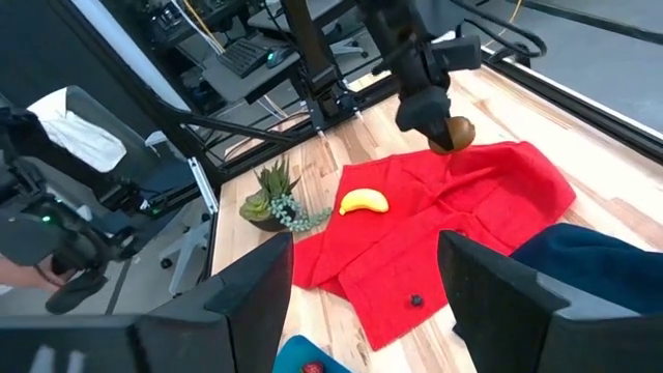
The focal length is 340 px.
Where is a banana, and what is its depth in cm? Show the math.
Location: (367, 198)
Edges: (341, 202), (386, 199)
Size in the image = √((386 - 341)² + (202 - 199)²) = 45 px
Real size ≈ 8.3 cm
Depth = focal length × real size / size in the image = 340 × 8.3 / 45 = 62.7 cm
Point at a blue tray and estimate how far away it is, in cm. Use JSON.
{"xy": [300, 352], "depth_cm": 42.5}
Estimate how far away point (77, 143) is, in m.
1.636
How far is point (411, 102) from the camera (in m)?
0.432
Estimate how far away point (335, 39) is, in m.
3.468
